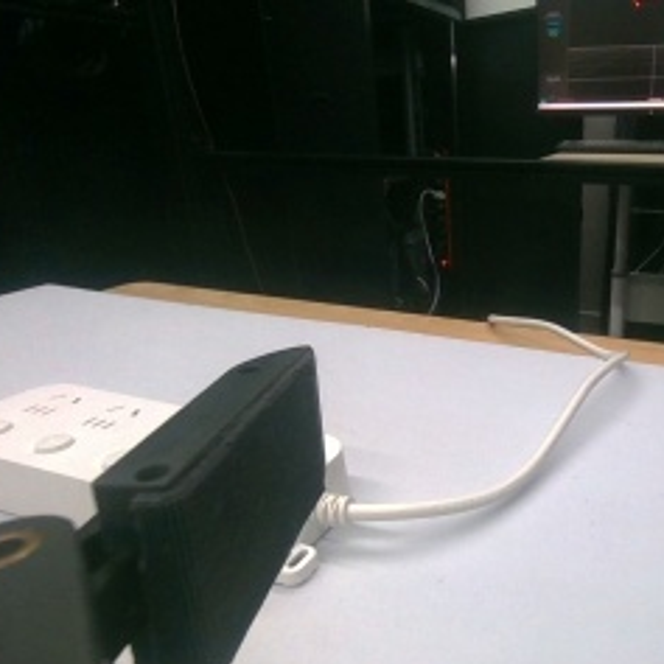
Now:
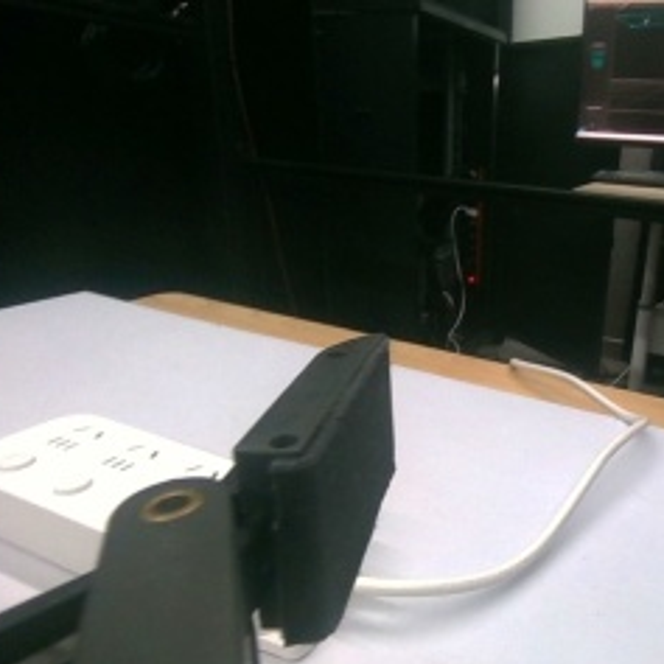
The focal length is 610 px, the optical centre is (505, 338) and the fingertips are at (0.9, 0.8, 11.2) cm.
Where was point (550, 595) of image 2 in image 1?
[543, 511]
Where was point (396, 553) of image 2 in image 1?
[386, 485]
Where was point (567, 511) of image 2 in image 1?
[552, 439]
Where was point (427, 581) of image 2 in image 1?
[420, 503]
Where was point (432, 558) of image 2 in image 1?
[423, 487]
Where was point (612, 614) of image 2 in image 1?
[605, 523]
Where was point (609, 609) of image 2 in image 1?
[603, 519]
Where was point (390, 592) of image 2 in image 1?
[385, 516]
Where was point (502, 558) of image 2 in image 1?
[493, 482]
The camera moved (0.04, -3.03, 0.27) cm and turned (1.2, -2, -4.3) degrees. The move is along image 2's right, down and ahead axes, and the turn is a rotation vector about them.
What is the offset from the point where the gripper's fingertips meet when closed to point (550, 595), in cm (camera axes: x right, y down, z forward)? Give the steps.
Match in image 1: (543, 511)
Lens distortion: small
With the camera's turn undone = (543, 511) rotated by (-1.2, 2, 4.3) degrees = (551, 529)
Shift in y = 529 − 595 = -66 px
Pixels from centre = 529 − 338 = 191 px
Depth = (focal length × move down − pixels from centre × move ahead) / shift = (610 × (-3.03) − 191 × 0.27) / (-66) = (-1848.3 − 51.57) / (-66) = -1899.87 / (-66) = 28.8 cm
Right of the camera = (x − centre x) × depth / focal length = (550 − 505) × 28.8 / 610 = 2.1 cm
Down from the camera = (y − centre y) × depth / focal length = (595 − 338) × 28.8 / 610 = 12.1 cm
From the fingertips = (right, down, depth) − fingertips = (2.1, 12.1, 28.8) − (0.9, 0.8, 11.2) = (1.2, 11.3, 17.6) cm
If I closed now, would that point be between the fingertips? no
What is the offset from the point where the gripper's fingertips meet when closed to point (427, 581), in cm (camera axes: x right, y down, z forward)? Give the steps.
Match in image 1: (420, 503)
Lens distortion: small
With the camera's turn undone = (420, 503) rotated by (-1.2, 2, 4.3) degrees = (429, 510)
Shift in y = 510 − 581 = -71 px
Pixels from centre = 510 − 338 = 172 px
Depth = (focal length × move down − pixels from centre × move ahead) / shift = (610 × (-3.03) − 172 × 0.27) / (-71) = (-1848.3 − 46.44) / (-71) = -1894.74 / (-71) = 26.7 cm
Right of the camera = (x − centre x) × depth / focal length = (427 − 505) × 26.7 / 610 = -3.4 cm
Down from the camera = (y − centre y) × depth / focal length = (581 − 338) × 26.7 / 610 = 10.6 cm
From the fingertips = (right, down, depth) − fingertips = (-3.4, 10.6, 26.7) − (0.9, 0.8, 11.2) = (-4.3, 9.8, 15.5) cm
If I closed now, would that point be between the fingertips? no
